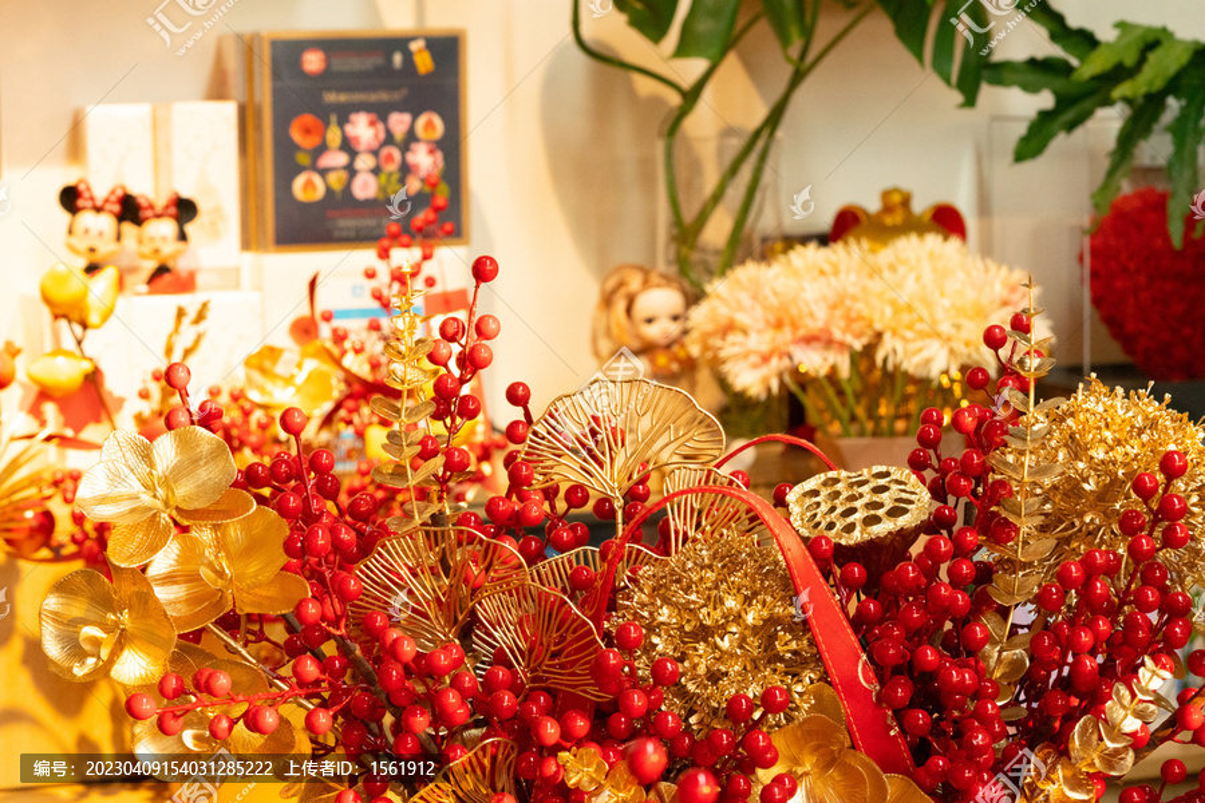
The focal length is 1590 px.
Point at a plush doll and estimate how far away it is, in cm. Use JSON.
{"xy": [643, 321], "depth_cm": 120.6}
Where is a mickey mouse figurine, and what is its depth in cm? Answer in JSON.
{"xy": [164, 238], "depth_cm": 108.9}
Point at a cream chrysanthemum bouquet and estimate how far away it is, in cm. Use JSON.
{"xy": [856, 328], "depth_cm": 96.8}
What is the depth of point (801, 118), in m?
1.281
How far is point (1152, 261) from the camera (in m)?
1.201
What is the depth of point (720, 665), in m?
0.438
